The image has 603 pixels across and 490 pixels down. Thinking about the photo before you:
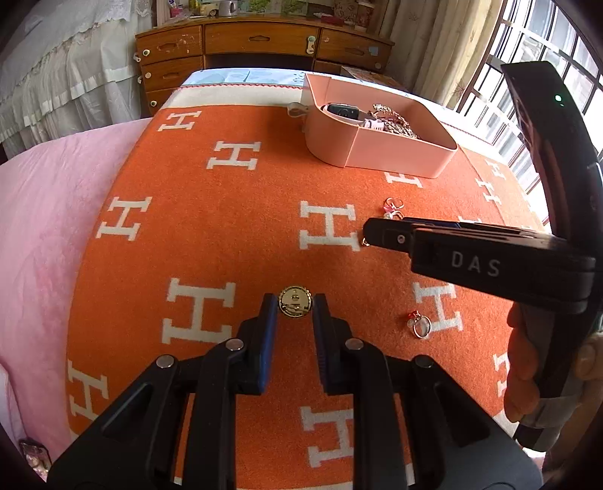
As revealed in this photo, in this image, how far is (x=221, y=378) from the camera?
0.189 feet

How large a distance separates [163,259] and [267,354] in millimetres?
111

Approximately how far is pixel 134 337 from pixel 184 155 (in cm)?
17.1

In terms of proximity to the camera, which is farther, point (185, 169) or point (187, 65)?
point (187, 65)

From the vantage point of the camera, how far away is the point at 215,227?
0.16 metres

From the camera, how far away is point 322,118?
18.4cm

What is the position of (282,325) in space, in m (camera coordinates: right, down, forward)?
(-0.008, 0.054, 0.133)

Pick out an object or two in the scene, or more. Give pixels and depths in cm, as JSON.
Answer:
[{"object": "orange blanket", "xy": [241, 234], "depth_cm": 16.3}, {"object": "round gold brooch", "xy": [295, 303], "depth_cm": 11.7}]

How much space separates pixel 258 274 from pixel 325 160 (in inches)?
5.07

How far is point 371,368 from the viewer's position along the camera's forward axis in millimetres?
61

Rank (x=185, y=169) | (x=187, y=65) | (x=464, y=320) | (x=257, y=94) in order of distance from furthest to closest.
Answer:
(x=187, y=65) → (x=257, y=94) → (x=185, y=169) → (x=464, y=320)

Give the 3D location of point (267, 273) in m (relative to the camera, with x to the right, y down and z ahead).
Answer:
(-0.019, 0.024, 0.150)

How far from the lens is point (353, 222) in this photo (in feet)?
0.59

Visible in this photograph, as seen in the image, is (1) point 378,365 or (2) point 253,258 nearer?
(1) point 378,365

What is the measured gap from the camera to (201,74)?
33.1cm

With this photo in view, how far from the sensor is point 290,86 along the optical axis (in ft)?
1.01

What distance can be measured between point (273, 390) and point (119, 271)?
134 mm

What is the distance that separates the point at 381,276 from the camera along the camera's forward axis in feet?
0.52
